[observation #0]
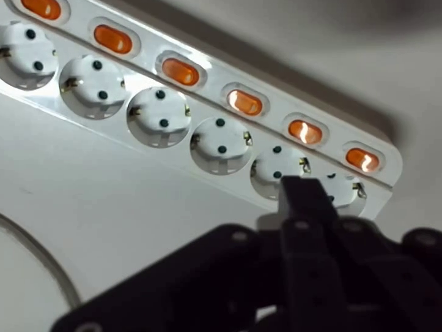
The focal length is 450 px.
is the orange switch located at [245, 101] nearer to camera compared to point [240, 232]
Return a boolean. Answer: false
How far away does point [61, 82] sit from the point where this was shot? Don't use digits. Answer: ten inches
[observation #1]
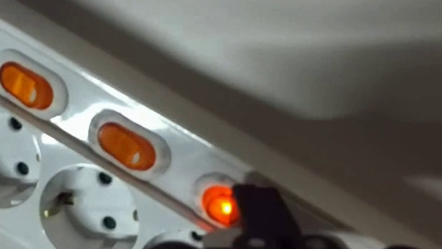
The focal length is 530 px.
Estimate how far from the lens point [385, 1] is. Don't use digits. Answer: seven inches
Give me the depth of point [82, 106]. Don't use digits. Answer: seven inches
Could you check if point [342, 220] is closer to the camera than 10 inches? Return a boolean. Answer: true
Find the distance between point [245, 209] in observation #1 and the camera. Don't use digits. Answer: six inches
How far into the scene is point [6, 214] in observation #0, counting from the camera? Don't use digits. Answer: fourteen inches
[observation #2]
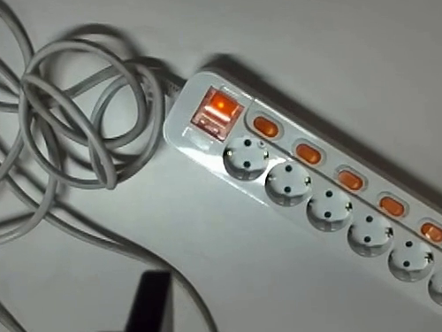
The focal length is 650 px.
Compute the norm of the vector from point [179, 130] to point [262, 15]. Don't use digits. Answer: five inches
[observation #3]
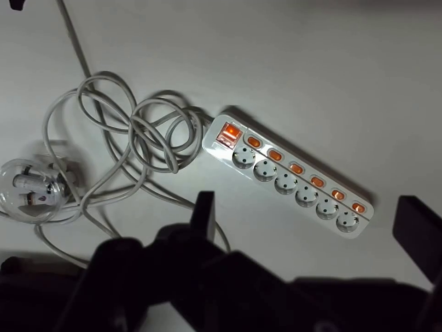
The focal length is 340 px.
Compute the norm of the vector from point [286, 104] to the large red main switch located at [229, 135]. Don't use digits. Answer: four inches
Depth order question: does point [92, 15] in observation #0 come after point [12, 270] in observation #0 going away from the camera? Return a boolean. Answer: false
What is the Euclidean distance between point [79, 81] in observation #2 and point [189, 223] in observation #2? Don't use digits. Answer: six inches
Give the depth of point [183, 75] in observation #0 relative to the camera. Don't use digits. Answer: ten inches
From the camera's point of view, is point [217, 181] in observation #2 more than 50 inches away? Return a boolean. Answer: false
